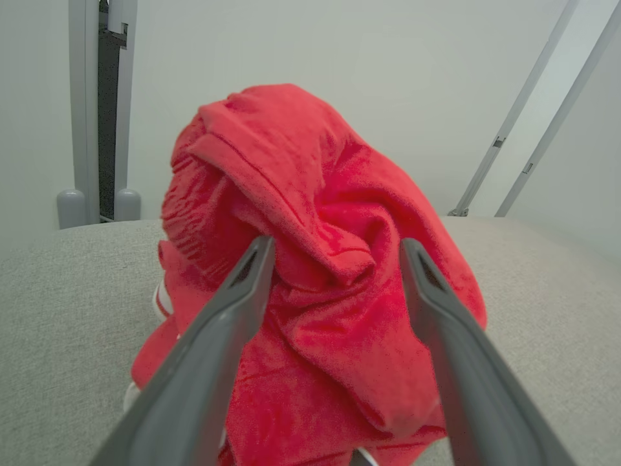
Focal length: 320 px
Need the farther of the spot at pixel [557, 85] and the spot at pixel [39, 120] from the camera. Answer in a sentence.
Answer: For the spot at pixel [557, 85] versus the spot at pixel [39, 120], the deeper object is the spot at pixel [557, 85].
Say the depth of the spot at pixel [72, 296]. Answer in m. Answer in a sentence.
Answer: The range from the camera to the spot at pixel [72, 296] is 0.231 m.
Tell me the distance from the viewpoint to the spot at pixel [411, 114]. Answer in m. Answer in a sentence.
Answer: The distance between the lens and the spot at pixel [411, 114] is 0.784 m.
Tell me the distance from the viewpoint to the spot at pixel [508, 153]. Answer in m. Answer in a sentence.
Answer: In this image, the depth of the spot at pixel [508, 153] is roughly 1.039 m.
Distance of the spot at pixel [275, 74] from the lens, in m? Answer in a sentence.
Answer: Looking through the camera, the spot at pixel [275, 74] is about 0.576 m away.
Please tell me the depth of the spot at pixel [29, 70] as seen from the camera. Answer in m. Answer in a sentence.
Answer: From where the picture was taken, the spot at pixel [29, 70] is about 0.426 m away.
